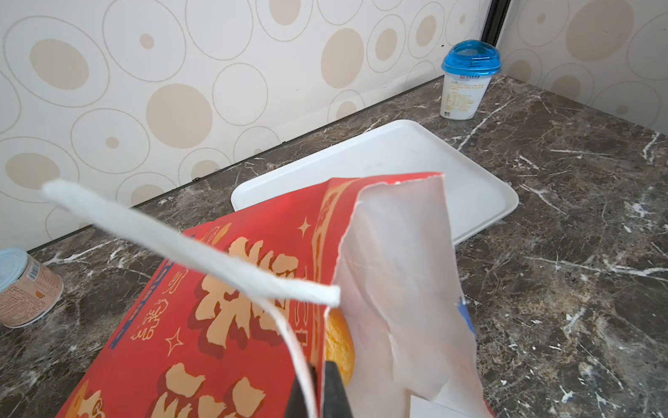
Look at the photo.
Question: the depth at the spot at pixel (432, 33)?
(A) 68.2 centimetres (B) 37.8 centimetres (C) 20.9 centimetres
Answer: A

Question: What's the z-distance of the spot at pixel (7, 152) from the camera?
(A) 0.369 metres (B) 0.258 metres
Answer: A

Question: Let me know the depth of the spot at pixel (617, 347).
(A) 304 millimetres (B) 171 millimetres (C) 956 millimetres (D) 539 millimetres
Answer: A

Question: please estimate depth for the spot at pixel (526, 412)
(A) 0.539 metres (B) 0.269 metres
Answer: B

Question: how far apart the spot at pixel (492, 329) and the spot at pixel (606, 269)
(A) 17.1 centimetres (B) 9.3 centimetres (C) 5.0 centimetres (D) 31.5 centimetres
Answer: A

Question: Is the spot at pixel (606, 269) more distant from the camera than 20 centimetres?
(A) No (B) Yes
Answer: B

